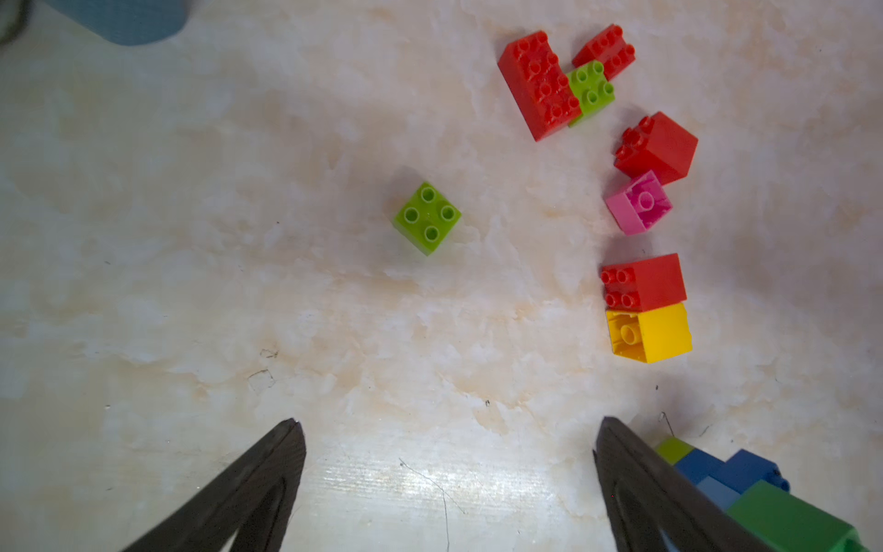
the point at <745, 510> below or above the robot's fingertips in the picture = Below.
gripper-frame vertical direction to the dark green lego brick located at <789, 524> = Down.
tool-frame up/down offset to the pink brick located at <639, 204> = 2.3 cm up.
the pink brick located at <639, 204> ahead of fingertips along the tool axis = 15.6 cm.
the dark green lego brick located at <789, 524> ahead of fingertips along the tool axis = 2.2 cm.
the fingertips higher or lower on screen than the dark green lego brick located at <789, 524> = Higher.
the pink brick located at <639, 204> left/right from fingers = 14.1 cm to the right.
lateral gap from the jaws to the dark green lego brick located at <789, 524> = 17.5 cm to the right.
